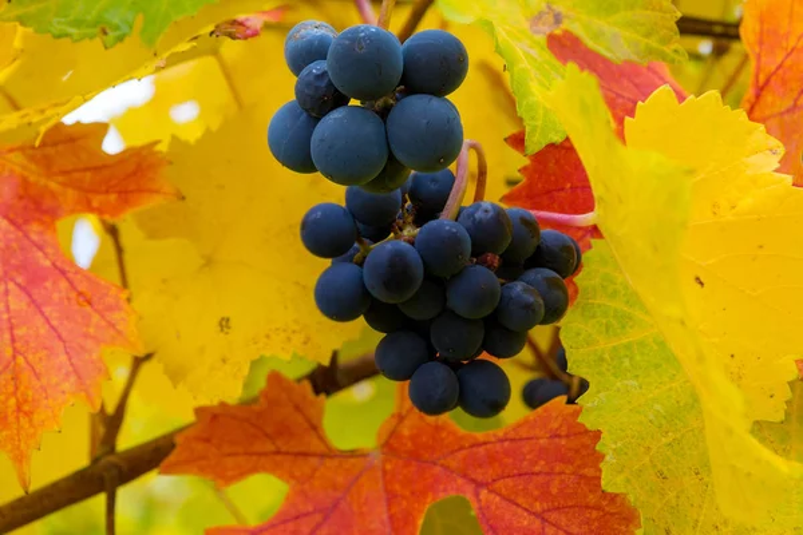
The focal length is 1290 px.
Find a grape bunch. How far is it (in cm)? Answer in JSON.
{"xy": [440, 286], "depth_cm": 31.1}
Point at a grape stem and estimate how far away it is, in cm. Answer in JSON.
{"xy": [465, 179], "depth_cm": 30.9}
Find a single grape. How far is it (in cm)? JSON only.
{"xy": [349, 146], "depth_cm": 27.3}
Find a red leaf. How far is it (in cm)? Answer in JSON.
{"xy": [561, 158], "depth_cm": 35.0}
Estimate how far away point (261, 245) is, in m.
0.378
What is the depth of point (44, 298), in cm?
34.1
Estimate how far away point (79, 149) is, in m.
0.355
